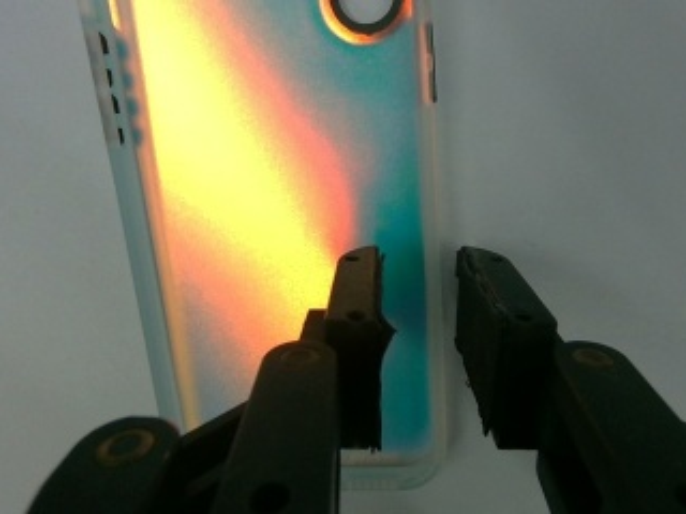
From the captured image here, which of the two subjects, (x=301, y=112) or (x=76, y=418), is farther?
(x=76, y=418)

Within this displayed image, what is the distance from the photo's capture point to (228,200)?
4.53 inches

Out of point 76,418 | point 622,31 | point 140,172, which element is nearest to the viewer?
point 622,31

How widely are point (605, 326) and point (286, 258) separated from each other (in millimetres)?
80

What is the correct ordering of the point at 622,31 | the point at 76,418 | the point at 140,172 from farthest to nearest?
the point at 76,418
the point at 140,172
the point at 622,31

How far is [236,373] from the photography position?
12.7cm

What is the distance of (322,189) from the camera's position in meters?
0.111

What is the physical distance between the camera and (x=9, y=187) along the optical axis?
0.405 ft

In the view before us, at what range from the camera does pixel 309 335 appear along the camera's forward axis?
0.080 m

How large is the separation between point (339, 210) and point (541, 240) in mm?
48

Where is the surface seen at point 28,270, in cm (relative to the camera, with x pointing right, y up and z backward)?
(-8.2, -0.4, -12.9)

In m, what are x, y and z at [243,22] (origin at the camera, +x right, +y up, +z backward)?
(-0.022, 0.052, -0.104)

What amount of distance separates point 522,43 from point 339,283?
0.215ft

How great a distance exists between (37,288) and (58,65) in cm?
5.7

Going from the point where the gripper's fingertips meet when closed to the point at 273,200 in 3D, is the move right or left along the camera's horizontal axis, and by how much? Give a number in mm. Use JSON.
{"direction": "left", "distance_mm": 34}

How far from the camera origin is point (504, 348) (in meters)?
0.067

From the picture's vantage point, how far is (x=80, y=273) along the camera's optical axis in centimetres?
12.7

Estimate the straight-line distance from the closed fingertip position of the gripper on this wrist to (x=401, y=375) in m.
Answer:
0.026

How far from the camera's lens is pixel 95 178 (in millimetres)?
119

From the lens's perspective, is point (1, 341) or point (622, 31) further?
point (1, 341)

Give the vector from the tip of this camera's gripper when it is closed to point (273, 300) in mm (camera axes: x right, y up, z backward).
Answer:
(-35, -5, -9)

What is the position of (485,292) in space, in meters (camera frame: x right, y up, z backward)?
(0.024, -0.006, -0.075)

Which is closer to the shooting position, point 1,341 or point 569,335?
point 569,335

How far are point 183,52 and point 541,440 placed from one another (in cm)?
10.7

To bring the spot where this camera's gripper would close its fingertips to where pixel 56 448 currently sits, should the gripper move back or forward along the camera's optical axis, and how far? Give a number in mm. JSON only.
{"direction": "forward", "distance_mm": 31}

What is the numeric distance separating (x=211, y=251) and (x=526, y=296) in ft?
0.256

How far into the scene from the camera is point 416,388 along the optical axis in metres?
0.120
